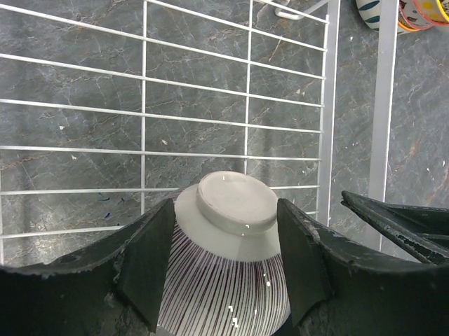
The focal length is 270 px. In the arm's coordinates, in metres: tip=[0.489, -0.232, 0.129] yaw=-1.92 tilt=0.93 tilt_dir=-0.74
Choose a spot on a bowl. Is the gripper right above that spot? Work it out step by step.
Bowl: pixel (225, 288)
Where the gripper would land: (224, 202)
Gap right in the image ≈ -0.008 m
Gap up in the image ≈ -0.038 m
Image right, in the arm's axes = (cos(yaw), sin(yaw)) = (cos(-1.92), sin(-1.92)) = (-0.342, -0.940)
Image up, in the arm's axes = (-sin(yaw), cos(yaw)) = (0.940, -0.342)
Move = gap right × image right + gap up × image up = -0.008 × (-0.342, -0.940) + (-0.038) × (0.940, -0.342) = (-0.033, 0.021) m
New position = tip + move = (0.489, -0.232) + (-0.033, 0.021) = (0.456, -0.211) m
Length of the move = √((-0.033)² + 0.021²) = 0.039 m
Lined up (within 0.02 m)? 0.039 ≥ 0.02, so no
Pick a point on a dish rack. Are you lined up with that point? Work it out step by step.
Dish rack: pixel (387, 38)
Where the gripper would land: (224, 202)
Gap right in the image ≈ 0.144 m
Gap up in the image ≈ 0.116 m
Image right, in the arm's axes = (cos(yaw), sin(yaw)) = (cos(-1.92), sin(-1.92)) = (-0.342, -0.940)
Image up, in the arm's axes = (-sin(yaw), cos(yaw)) = (0.940, -0.342)
Move = gap right × image right + gap up × image up = 0.144 × (-0.342, -0.940) + 0.116 × (0.940, -0.342) = (0.060, -0.175) m
New position = tip + move = (0.489, -0.232) + (0.060, -0.175) = (0.549, -0.407) m
Length of the move = √(0.060² + (-0.175)²) = 0.185 m
Lined up (within 0.02 m)? 0.185 ≥ 0.02, so no
